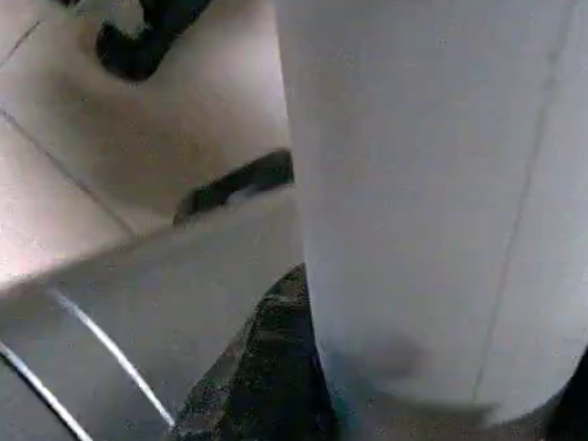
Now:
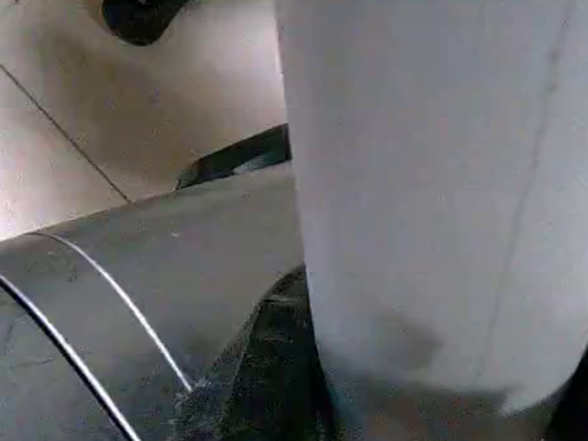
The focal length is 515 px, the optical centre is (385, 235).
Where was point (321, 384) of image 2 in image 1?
on the gripper
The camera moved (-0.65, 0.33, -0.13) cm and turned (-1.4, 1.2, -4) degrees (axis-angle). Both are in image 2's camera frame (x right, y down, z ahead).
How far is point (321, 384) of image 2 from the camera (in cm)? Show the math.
Match in image 1: it moves with the camera, so can't triangulate
Depth ≈ 8.0 cm
